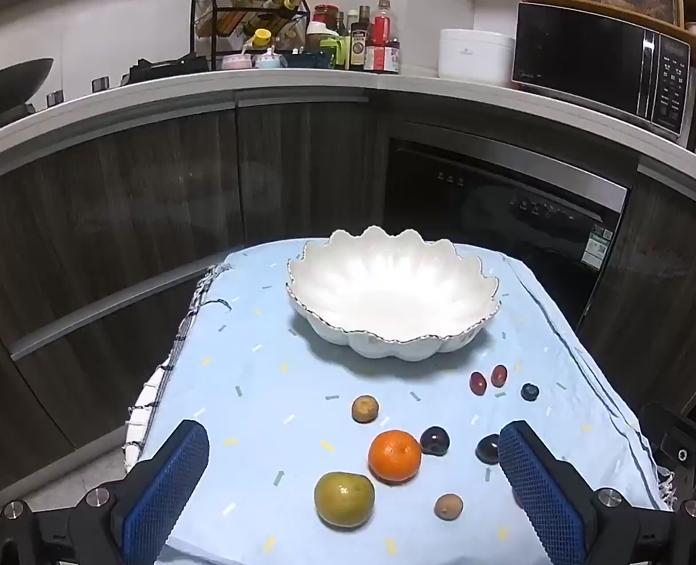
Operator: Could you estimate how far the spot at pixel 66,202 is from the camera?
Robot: 45.6 centimetres
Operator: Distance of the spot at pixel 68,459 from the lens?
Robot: 59.4 centimetres
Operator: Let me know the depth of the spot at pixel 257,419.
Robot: 33.1 centimetres
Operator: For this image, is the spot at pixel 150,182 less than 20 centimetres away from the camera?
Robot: No
